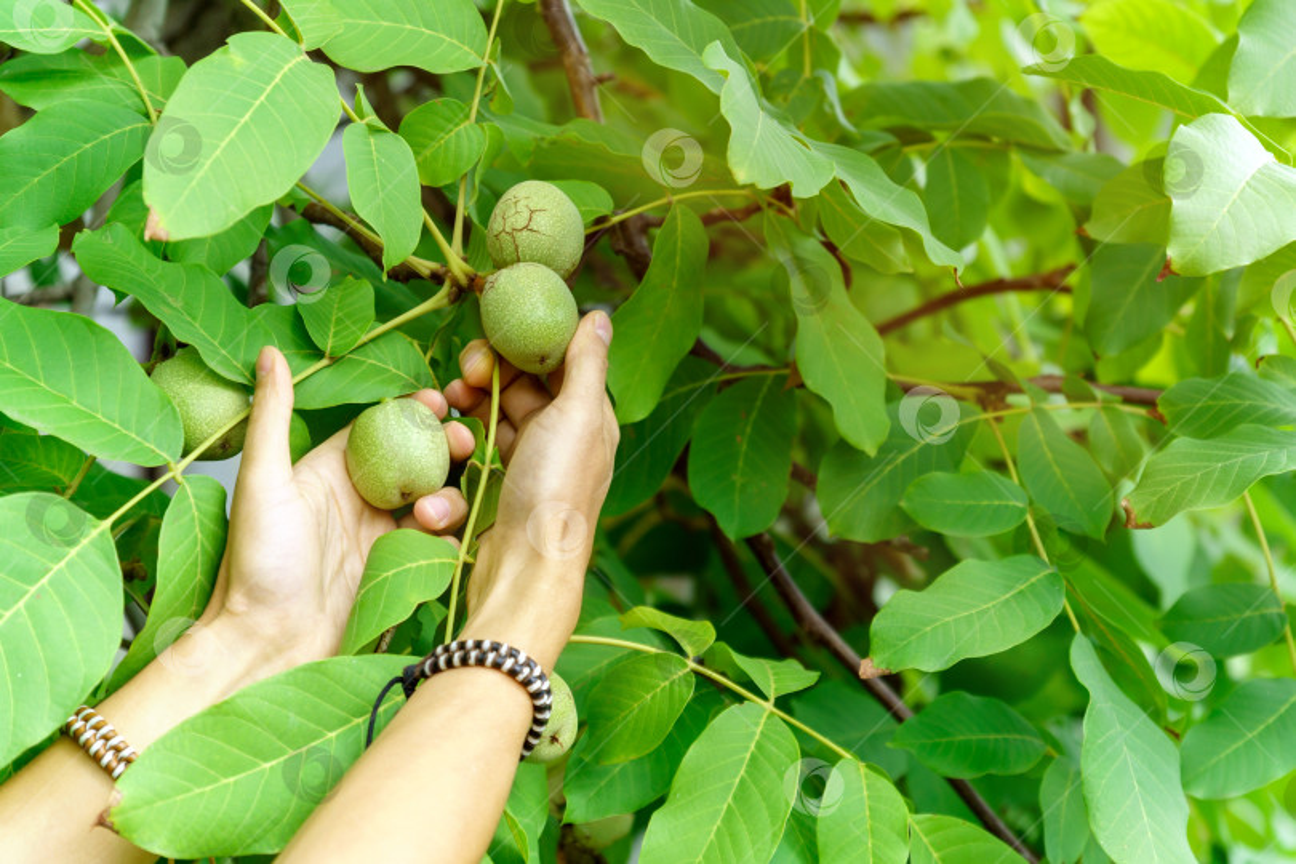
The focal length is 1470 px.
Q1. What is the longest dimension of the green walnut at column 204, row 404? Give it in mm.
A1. 50 millimeters

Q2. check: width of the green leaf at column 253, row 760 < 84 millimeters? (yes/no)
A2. Yes

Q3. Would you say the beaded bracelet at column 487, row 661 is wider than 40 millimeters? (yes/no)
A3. Yes

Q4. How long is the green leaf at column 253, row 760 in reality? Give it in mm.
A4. 123 millimeters

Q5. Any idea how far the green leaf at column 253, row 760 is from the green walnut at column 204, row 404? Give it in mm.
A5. 170 millimeters

